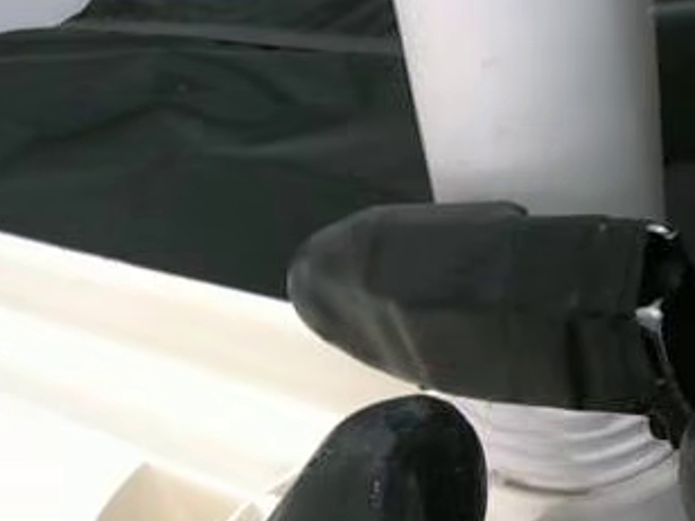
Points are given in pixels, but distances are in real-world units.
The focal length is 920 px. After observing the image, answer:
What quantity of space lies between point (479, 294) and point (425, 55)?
1.71 inches

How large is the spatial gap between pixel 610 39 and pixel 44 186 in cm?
33.5

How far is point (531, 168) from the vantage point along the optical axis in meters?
0.13

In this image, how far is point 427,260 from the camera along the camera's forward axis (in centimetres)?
11.9

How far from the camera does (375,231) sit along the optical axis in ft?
0.42

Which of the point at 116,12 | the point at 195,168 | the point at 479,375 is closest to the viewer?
the point at 479,375

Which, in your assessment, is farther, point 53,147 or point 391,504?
point 53,147

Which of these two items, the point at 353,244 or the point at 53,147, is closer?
the point at 353,244

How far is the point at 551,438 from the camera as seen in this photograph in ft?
0.53

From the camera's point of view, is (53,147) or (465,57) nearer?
(465,57)

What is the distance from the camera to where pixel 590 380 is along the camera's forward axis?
0.10 metres

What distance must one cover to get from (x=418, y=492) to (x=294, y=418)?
15.3 centimetres

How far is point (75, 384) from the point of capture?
0.27 meters

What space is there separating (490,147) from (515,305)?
3.6 centimetres

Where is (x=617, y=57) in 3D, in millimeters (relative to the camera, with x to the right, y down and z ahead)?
(37, -28, 129)

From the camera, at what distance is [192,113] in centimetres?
46.6

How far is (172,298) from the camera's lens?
24.1 cm

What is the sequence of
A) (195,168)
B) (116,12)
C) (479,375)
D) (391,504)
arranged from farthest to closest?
1. (116,12)
2. (195,168)
3. (479,375)
4. (391,504)

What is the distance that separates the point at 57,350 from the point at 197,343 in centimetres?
5.5

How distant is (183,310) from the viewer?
24.0cm

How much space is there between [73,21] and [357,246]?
54.9 centimetres

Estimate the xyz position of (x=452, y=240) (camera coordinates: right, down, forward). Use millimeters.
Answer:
(13, -3, 118)

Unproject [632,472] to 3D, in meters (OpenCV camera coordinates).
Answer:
(0.052, 0.039, 0.164)
